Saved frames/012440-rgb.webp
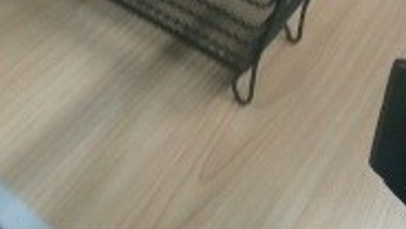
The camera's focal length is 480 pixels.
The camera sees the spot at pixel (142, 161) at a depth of 25 cm.
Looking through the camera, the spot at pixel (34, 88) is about 26 cm away.
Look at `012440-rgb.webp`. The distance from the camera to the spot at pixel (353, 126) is 29 cm.
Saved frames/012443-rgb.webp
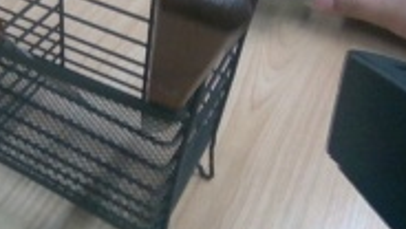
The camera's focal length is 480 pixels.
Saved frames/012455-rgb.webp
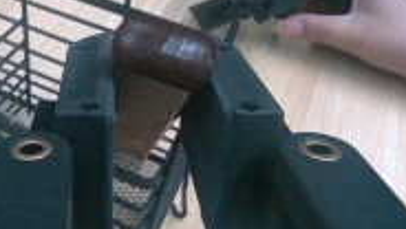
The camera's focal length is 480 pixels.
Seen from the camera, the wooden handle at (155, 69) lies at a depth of 9 cm.
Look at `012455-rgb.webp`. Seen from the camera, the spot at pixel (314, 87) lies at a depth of 40 cm.
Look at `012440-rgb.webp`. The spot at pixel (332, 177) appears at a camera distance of 27 cm.
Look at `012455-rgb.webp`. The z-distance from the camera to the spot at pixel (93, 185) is 8 cm.
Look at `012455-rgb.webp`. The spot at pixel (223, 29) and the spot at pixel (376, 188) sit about 36 cm from each other.
